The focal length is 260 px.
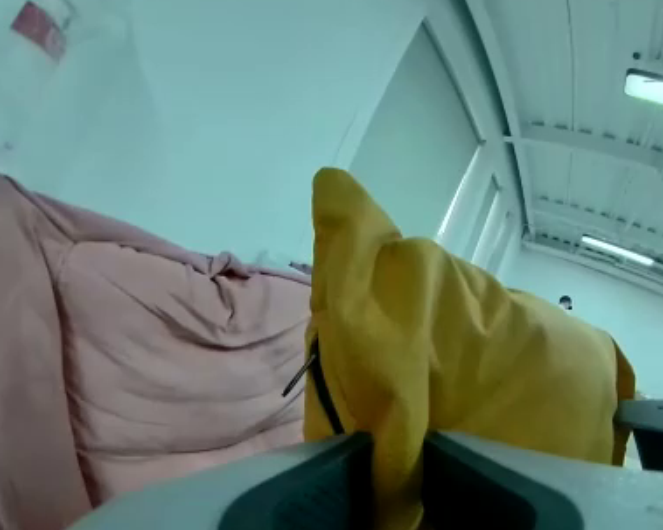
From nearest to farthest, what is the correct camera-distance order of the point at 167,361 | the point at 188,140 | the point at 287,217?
the point at 167,361, the point at 188,140, the point at 287,217

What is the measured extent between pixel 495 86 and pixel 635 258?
3285mm

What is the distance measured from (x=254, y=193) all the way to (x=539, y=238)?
494.2 centimetres

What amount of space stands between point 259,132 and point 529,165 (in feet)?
11.17

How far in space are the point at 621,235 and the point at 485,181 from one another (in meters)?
2.45

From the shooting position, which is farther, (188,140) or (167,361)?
(188,140)

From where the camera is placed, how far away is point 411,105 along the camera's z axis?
1.57m

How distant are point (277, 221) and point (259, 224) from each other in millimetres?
76

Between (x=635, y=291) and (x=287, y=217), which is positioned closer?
(x=287, y=217)

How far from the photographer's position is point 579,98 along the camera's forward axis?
4.789 ft

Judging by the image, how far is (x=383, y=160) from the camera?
61.19 inches

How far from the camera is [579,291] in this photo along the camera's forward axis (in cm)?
332.9

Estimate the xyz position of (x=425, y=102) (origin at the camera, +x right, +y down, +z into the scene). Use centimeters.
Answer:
(60.3, -116.9, 166.1)

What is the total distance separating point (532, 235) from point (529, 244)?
0.18m

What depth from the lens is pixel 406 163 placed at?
1.72 m

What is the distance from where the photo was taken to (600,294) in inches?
120.34

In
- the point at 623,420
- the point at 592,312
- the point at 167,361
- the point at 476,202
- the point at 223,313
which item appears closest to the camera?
the point at 623,420

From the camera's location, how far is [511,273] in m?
4.25

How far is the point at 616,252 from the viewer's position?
8.321 ft

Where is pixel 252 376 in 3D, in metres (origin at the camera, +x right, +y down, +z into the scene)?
(-0.107, 0.141, 0.328)

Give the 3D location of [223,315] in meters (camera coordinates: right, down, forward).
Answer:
(-0.138, 0.061, 0.331)

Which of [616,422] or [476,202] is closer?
[616,422]

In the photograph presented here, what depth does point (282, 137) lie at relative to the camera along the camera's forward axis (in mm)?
985
